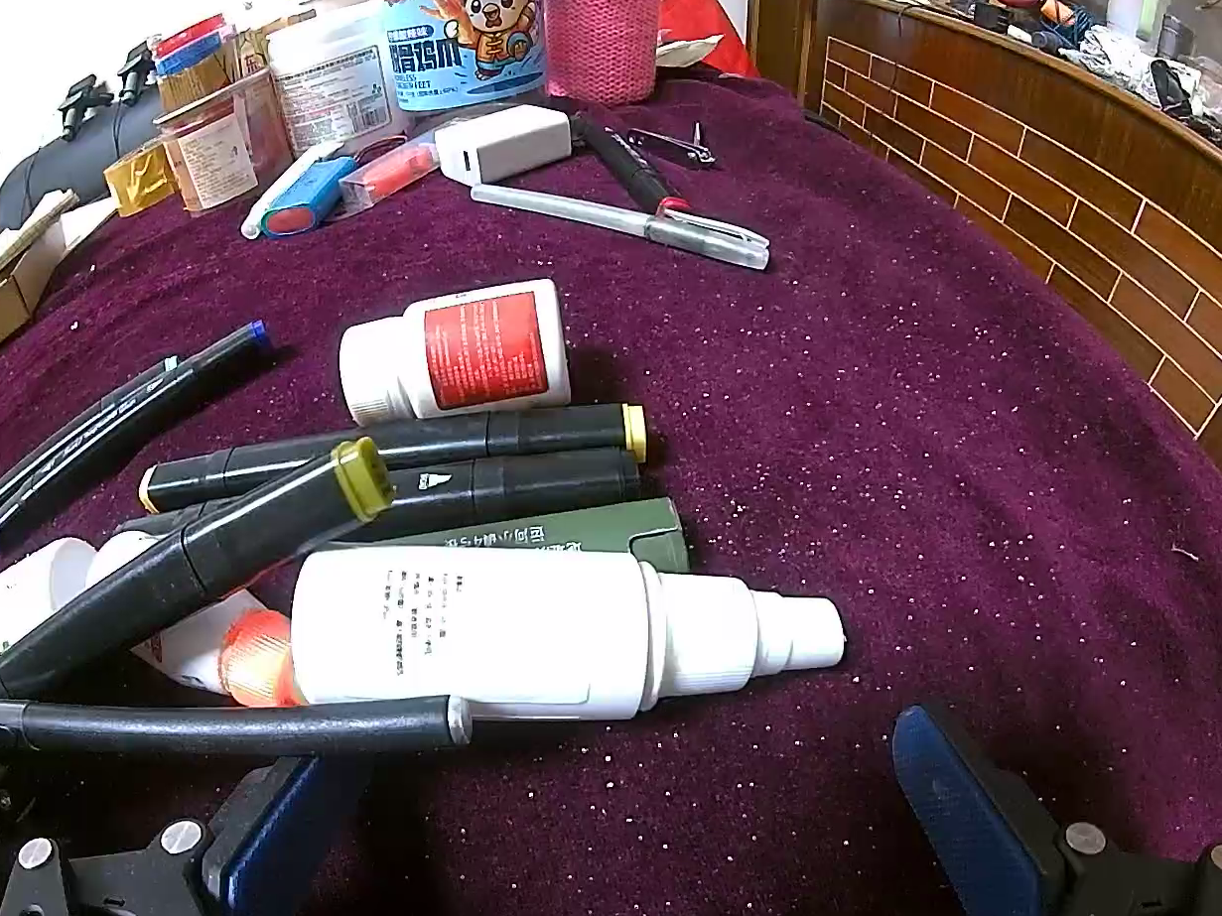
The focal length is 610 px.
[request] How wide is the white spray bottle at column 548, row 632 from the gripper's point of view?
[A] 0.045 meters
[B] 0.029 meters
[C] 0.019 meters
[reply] [B] 0.029 meters
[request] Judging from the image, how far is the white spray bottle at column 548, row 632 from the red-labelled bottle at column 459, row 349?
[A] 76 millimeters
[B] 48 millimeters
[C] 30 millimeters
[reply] [A] 76 millimeters
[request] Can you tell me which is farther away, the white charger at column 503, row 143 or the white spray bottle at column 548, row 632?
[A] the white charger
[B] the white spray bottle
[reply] [A] the white charger
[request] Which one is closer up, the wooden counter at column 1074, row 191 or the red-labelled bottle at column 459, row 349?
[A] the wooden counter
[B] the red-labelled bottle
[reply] [B] the red-labelled bottle
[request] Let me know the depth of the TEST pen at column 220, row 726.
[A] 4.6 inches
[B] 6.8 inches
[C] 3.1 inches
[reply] [C] 3.1 inches
